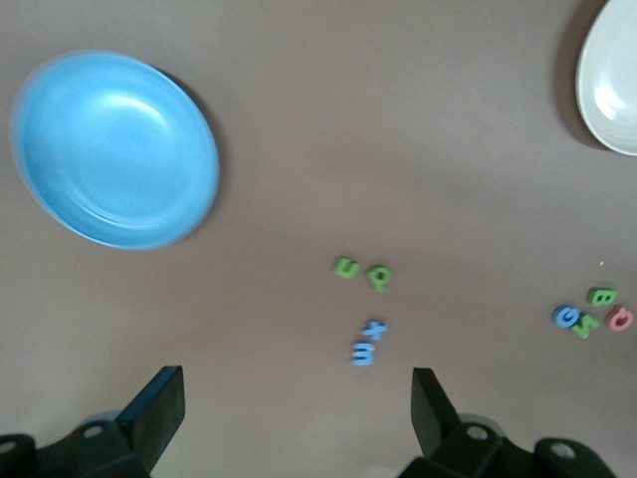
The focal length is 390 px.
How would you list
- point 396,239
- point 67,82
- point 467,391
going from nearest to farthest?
1. point 67,82
2. point 396,239
3. point 467,391

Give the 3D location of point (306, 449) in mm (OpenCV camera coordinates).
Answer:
(-25, 324, 603)

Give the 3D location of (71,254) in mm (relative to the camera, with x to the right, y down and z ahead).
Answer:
(-299, 13, 457)

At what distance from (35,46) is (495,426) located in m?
0.780

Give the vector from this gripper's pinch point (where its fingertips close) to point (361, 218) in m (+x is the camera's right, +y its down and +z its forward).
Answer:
(0.059, -0.092, 0.304)

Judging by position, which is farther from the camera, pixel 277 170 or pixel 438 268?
pixel 438 268

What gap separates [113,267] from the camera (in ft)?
1.532

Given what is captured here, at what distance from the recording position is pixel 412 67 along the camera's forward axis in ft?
1.347

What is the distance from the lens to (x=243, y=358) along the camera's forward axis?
530mm

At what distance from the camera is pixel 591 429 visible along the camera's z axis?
634 mm

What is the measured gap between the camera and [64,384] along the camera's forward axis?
1.723 ft

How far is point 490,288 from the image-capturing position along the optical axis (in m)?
0.519

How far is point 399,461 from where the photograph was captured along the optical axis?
0.629m

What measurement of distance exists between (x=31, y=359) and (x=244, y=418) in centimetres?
29.7

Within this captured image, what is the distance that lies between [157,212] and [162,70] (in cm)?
15.2

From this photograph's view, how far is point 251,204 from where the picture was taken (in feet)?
1.480

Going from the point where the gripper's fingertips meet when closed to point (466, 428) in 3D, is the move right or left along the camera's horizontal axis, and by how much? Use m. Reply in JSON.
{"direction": "right", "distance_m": 0.051}

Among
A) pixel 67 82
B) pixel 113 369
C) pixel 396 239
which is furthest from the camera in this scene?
pixel 113 369

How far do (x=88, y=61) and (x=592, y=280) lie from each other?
65.7cm

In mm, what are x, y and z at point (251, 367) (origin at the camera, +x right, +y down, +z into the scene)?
(-98, 174, 537)

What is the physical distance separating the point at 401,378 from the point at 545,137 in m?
0.372

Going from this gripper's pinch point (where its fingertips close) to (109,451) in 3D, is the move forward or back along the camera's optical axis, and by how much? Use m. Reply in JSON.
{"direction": "back", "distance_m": 0.070}

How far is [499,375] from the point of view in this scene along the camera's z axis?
0.577m

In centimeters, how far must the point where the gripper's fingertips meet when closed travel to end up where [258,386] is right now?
41.9

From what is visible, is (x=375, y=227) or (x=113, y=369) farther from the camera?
(x=113, y=369)

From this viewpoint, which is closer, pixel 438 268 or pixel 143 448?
pixel 143 448

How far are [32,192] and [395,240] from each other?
1.387 ft
